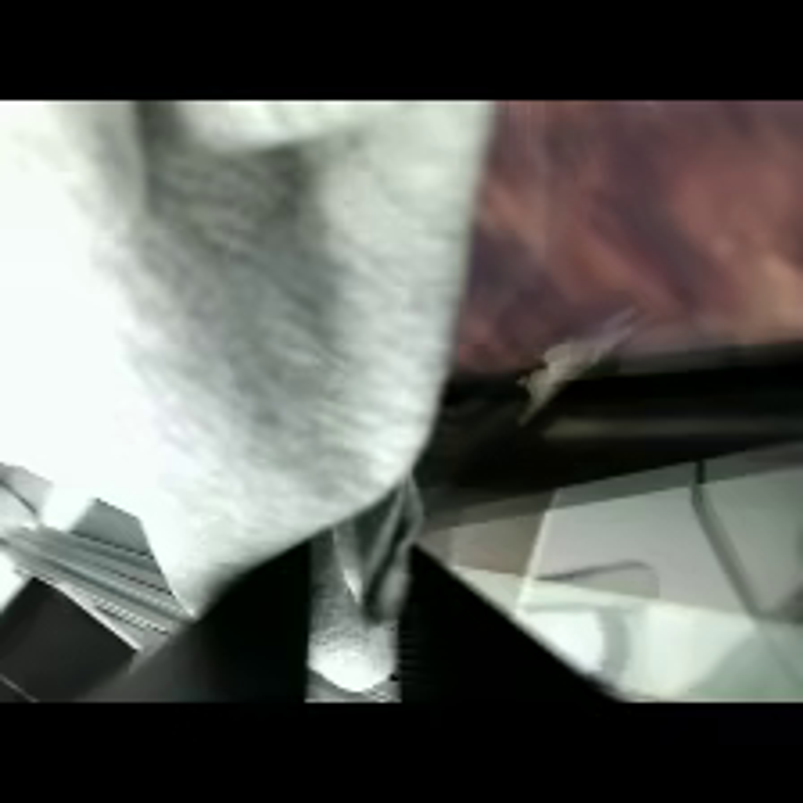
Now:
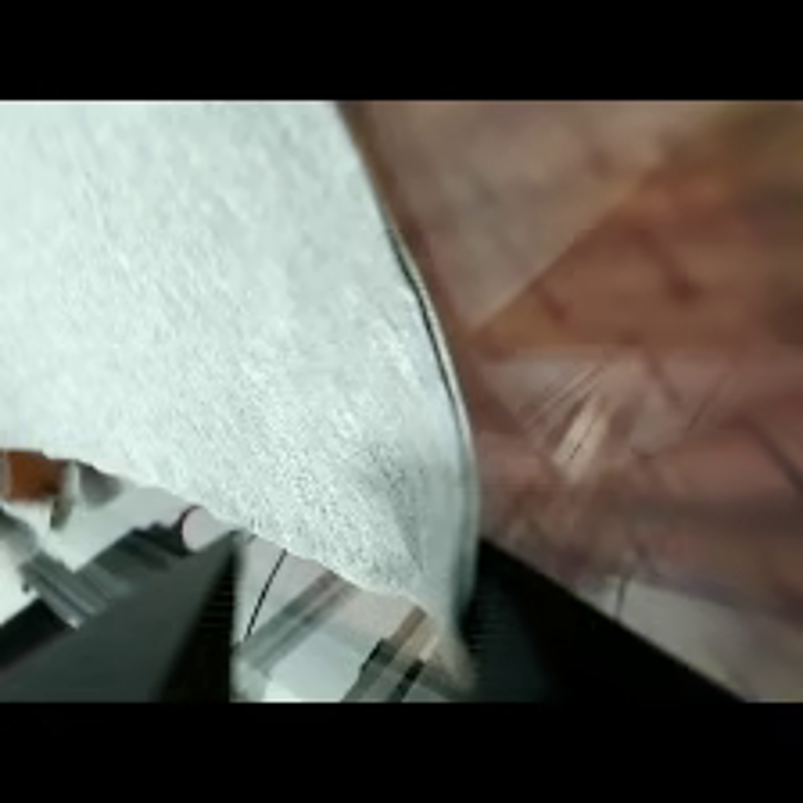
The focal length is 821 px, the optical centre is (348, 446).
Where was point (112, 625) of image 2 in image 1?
on the gripper
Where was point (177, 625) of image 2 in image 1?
on the gripper
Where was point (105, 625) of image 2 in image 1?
on the gripper
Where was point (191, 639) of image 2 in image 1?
on the gripper
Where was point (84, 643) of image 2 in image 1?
on the gripper
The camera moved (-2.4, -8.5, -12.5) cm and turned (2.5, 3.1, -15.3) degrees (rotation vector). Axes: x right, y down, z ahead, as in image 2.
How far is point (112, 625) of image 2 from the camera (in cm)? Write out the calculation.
Same point in image 1: it moves with the camera, so can't triangulate
Depth by eye ≈ 14.3 cm
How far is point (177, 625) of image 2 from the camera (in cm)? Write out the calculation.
Same point in image 1: it moves with the camera, so can't triangulate
Depth by eye ≈ 14.6 cm
